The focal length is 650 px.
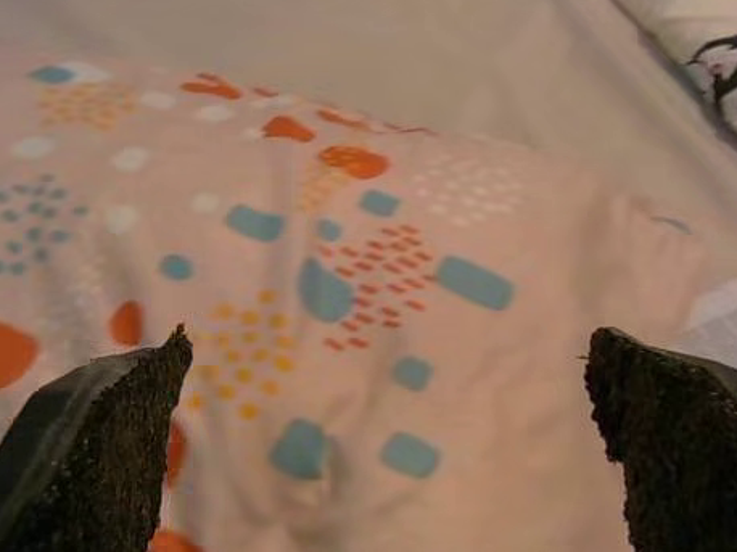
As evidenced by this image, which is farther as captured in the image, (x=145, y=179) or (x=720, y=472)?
(x=145, y=179)

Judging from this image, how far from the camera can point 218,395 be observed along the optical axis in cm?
26.3

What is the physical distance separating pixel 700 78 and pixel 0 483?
691 millimetres

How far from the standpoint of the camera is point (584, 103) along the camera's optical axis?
2.087 feet

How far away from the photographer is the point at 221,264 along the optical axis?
287 millimetres

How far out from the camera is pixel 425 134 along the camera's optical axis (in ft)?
1.298

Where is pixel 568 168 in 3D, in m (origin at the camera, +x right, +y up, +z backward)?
(0.123, 0.066, -0.414)

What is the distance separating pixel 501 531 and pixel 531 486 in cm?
2.5

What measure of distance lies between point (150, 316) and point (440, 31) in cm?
55.0

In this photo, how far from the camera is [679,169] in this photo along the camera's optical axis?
57.4 cm

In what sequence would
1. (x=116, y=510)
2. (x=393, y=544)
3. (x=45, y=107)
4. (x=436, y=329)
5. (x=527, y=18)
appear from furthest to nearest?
(x=527, y=18)
(x=45, y=107)
(x=436, y=329)
(x=393, y=544)
(x=116, y=510)

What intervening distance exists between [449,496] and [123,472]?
0.661ft

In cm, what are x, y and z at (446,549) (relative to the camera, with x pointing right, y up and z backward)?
(3.1, -10.8, -25.3)

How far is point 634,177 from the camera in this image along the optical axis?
0.569 metres

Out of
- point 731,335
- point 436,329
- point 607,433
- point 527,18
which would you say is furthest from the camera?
point 527,18

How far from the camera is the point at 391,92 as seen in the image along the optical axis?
64.2 cm

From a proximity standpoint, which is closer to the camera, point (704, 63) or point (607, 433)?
point (607, 433)

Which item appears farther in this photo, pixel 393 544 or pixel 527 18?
pixel 527 18

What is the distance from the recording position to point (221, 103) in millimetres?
379

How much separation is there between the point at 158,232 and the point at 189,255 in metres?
0.020

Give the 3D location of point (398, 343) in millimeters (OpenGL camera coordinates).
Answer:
(13, -30, -283)

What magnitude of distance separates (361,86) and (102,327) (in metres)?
0.443

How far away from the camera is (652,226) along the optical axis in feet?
1.359
